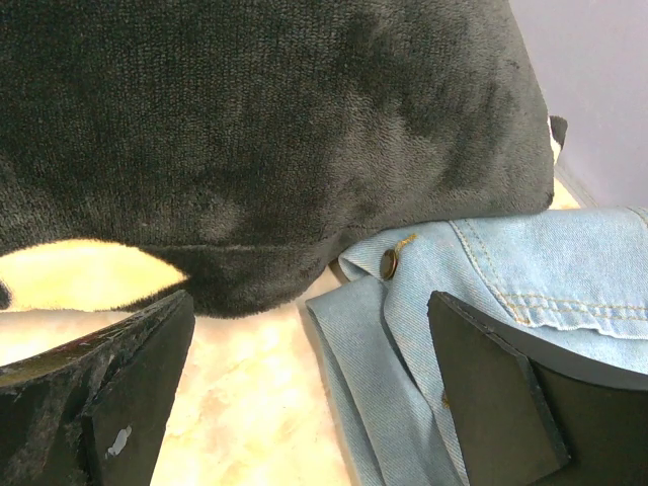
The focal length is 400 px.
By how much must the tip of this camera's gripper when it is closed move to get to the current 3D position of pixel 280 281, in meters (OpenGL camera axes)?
(-0.016, 0.003, -0.037)

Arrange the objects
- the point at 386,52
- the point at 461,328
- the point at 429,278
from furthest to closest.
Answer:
1. the point at 429,278
2. the point at 386,52
3. the point at 461,328

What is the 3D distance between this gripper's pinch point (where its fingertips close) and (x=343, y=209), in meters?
0.05

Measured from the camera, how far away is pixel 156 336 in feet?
0.38

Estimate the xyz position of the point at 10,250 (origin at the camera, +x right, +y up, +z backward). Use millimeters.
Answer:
(-124, -2, -155)

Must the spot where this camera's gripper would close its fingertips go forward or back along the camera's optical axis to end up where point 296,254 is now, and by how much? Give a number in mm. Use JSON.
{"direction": "forward", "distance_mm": 33}

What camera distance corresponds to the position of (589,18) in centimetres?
29.9

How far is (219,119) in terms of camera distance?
0.14 m

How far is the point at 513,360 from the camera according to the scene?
0.09m

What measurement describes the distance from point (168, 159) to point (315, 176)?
0.06 m

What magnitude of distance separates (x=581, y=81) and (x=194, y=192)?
1.080 ft

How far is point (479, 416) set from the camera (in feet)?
0.35

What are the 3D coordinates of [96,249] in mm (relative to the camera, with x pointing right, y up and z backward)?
(-94, -1, -163)

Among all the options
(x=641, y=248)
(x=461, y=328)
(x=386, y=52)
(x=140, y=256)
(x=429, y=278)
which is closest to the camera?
(x=461, y=328)

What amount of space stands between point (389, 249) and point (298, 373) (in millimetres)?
83

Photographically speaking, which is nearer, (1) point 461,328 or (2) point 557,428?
(2) point 557,428

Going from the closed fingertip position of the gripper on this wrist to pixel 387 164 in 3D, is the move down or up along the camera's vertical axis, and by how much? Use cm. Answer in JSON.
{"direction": "up", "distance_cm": 5.5}

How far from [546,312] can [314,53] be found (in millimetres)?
162

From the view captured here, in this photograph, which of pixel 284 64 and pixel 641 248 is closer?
pixel 284 64

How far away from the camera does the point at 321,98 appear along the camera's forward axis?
14.4cm

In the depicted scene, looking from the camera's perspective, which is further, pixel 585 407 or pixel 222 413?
pixel 222 413

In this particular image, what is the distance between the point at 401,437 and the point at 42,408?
0.15 metres

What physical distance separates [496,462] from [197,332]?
17.0 cm

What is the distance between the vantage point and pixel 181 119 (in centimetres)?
13.5

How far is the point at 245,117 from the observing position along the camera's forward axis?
14.1 centimetres

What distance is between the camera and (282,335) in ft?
0.73

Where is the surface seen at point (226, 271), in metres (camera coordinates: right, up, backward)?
(-0.043, -0.011, -0.175)
